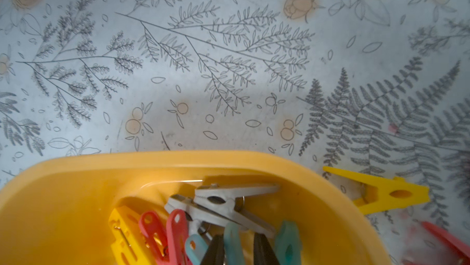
<question>Suppose the image is mirrored across its vertical midline. Is the yellow clothespin seen at (382, 193) then right or left of centre?</question>
<answer>left</answer>
<question>When laying out callouts, which side of the yellow clothespin seen at (382, 193), right or left, is farther from the gripper?</question>
<answer>right</answer>
